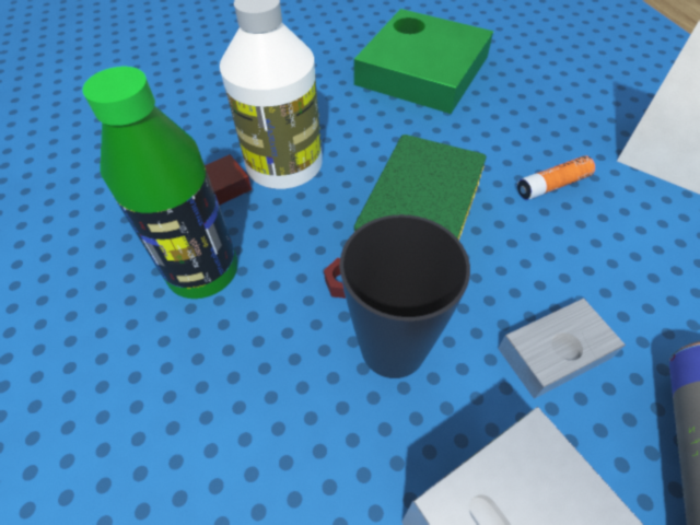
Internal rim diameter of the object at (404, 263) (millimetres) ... 62
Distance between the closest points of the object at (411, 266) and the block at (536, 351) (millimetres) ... 45
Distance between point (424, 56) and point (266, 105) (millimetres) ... 208
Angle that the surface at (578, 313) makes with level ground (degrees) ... 0
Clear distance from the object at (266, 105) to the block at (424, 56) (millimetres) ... 96
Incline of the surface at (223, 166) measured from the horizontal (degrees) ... 0
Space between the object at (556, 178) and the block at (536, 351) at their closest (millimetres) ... 103
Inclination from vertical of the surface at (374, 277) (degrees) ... 7
